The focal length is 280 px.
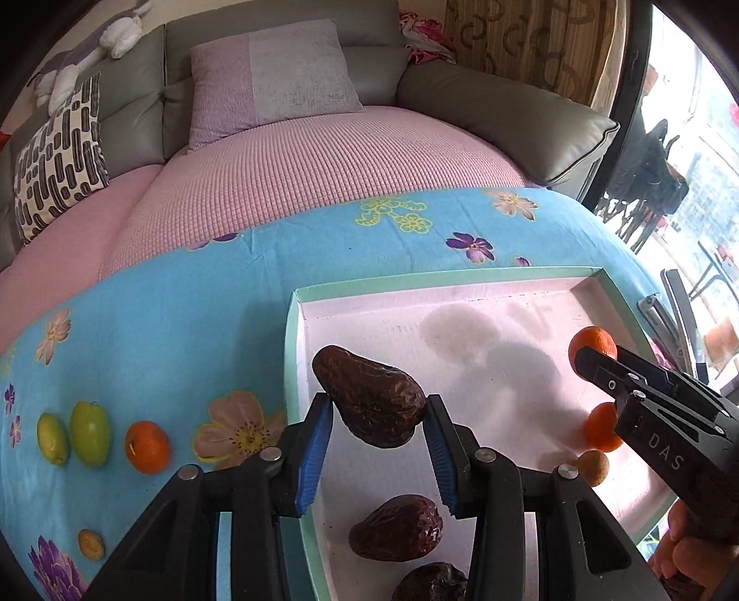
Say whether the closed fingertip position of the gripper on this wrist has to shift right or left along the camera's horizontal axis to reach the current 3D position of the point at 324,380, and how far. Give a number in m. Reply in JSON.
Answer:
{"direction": "left", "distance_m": 0.022}

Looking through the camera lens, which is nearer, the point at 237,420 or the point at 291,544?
the point at 291,544

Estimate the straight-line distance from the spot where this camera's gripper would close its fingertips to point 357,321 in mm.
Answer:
77

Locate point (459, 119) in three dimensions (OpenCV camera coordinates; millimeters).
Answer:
(196, -474, 505)

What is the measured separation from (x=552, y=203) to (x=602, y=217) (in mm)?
1042

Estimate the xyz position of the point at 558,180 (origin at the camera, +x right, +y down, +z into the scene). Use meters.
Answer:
(0.349, -0.276, 0.401)

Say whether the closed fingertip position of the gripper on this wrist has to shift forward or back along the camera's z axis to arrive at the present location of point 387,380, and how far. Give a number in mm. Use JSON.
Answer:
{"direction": "back", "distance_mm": 20}

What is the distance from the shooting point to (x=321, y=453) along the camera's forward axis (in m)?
0.09

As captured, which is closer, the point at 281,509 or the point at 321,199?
the point at 281,509

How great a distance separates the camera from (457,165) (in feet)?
1.24

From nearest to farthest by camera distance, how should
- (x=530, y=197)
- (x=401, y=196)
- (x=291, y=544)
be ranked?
(x=291, y=544) → (x=401, y=196) → (x=530, y=197)

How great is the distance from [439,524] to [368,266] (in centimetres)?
19.2

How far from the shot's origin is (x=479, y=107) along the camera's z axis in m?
0.46

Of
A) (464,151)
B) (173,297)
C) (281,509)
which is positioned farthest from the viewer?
(464,151)

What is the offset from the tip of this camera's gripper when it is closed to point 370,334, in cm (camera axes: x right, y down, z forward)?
(-0.3, -2.9, 6.1)

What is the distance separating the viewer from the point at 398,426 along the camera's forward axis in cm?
10.6

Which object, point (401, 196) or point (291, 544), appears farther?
point (401, 196)

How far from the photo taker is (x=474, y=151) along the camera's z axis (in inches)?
16.03

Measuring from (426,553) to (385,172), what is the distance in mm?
397

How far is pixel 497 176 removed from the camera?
39.4cm

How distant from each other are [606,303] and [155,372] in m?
0.41

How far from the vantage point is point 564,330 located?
203 mm

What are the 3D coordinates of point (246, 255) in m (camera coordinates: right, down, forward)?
(-0.117, -0.065, 0.235)

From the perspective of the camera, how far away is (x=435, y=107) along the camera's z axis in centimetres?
55.1

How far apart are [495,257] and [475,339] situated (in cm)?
10.4

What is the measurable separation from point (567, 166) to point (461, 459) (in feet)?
1.87

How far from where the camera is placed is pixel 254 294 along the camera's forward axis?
21.1 centimetres
